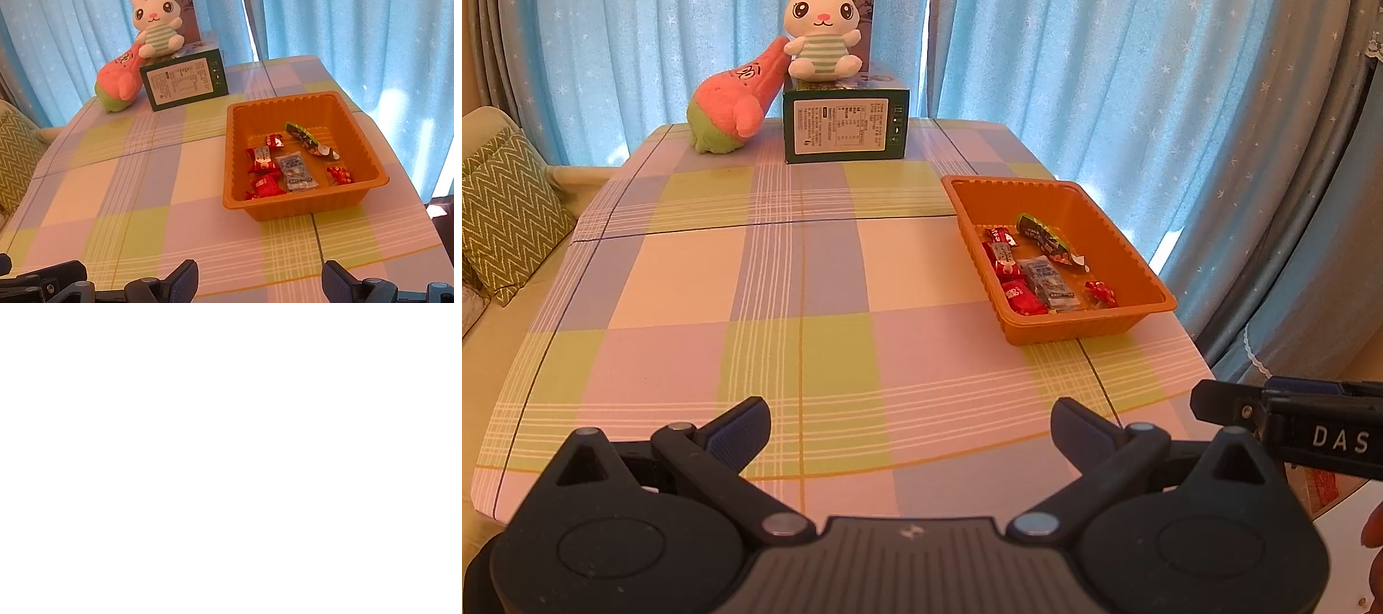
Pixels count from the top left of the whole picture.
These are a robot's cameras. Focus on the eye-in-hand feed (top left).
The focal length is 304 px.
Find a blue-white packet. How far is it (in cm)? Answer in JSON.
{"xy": [295, 171], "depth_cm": 46.5}
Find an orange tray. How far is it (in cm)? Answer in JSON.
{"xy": [371, 164], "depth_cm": 39.8}
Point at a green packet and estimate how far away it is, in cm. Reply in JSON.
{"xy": [303, 135], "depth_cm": 52.1}
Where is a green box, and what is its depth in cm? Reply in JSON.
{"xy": [185, 83], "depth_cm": 70.2}
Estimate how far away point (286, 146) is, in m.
0.553
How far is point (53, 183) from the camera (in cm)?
58.9
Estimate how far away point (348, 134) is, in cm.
48.1
